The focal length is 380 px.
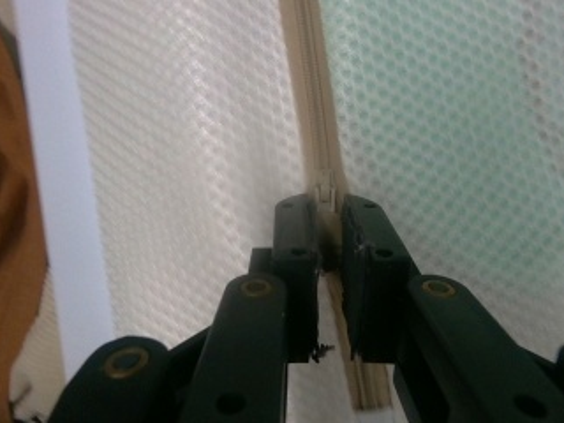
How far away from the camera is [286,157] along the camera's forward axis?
0.371 ft

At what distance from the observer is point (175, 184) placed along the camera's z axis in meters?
0.13

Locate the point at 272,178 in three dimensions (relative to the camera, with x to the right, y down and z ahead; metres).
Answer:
(-0.003, -0.010, 0.120)

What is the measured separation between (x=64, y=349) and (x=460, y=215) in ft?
0.48

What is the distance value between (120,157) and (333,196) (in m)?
0.08

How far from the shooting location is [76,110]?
13.9 cm

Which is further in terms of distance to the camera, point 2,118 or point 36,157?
point 2,118

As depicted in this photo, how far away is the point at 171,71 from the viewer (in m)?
0.13

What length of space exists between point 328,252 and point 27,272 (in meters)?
0.19

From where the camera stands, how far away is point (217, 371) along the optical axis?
5.2 cm

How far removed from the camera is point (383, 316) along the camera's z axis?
2.98 inches

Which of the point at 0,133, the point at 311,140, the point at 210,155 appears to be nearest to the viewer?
the point at 311,140

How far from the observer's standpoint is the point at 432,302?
6.6cm

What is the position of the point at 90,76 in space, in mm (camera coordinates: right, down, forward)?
(-69, -49, 138)

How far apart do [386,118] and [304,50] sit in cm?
3.8

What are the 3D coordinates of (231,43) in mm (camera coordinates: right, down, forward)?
(-17, -58, 131)

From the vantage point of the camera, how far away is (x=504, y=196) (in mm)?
127

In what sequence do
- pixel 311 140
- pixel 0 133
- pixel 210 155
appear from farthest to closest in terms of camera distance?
pixel 0 133, pixel 210 155, pixel 311 140

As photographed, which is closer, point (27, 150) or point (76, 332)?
point (76, 332)

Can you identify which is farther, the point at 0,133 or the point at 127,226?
the point at 0,133

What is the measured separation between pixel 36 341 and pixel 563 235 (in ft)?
0.80

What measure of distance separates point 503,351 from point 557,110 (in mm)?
106

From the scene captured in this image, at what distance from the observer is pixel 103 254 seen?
136 mm
